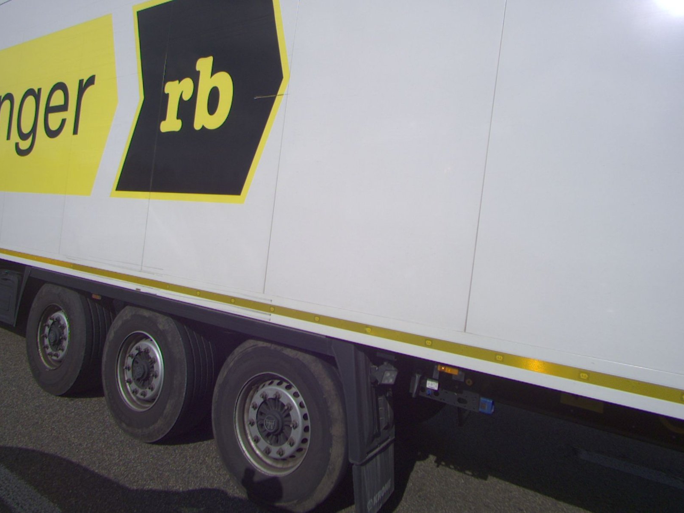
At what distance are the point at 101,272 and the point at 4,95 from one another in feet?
8.77

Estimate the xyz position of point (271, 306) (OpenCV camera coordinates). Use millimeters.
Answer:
(-416, 283, 2464)

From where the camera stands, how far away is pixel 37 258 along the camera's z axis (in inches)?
155

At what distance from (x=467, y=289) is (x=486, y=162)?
569 mm

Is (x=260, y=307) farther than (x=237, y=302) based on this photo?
No

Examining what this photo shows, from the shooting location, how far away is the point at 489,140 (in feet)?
6.45

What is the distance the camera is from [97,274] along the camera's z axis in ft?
11.0

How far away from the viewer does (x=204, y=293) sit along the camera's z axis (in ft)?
8.98

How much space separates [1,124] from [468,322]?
17.1 feet

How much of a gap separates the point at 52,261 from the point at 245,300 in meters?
2.42

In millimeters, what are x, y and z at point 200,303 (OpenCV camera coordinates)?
(-1054, 340, 3098)

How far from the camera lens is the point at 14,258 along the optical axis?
166 inches

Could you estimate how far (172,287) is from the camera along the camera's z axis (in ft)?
9.75

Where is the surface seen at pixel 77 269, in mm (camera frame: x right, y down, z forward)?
(-2263, 112, 3530)

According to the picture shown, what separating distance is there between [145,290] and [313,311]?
1733mm

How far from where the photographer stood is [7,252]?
4250 millimetres

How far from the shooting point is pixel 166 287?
2.98 meters

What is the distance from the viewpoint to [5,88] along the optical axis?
445 centimetres

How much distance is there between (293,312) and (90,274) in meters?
1.98
